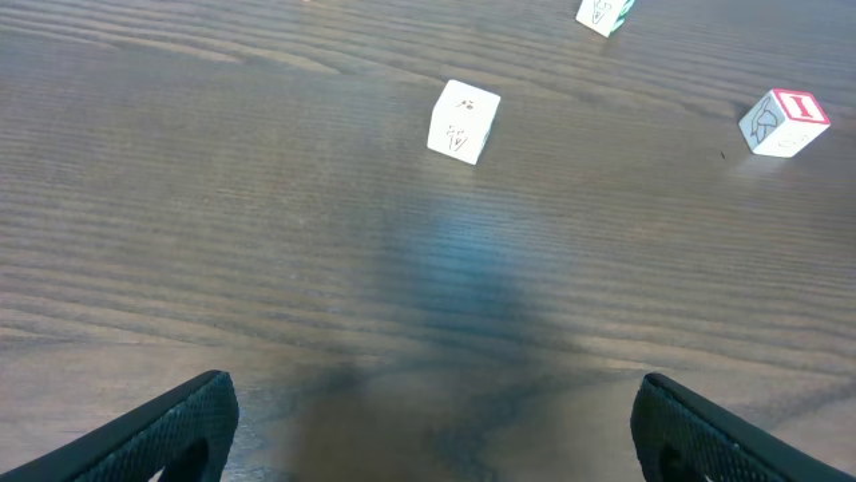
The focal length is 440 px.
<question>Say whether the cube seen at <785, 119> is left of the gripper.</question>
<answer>no</answer>
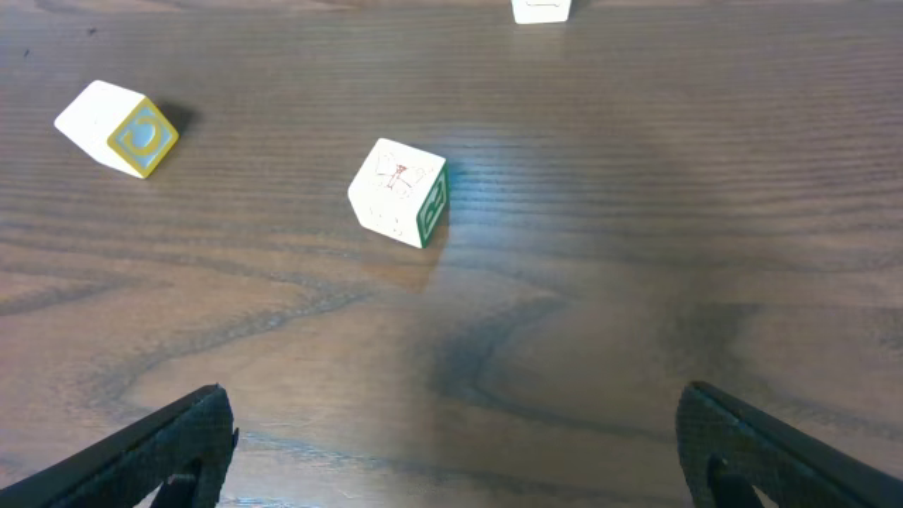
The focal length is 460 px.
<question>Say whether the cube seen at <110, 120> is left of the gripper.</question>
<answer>yes</answer>
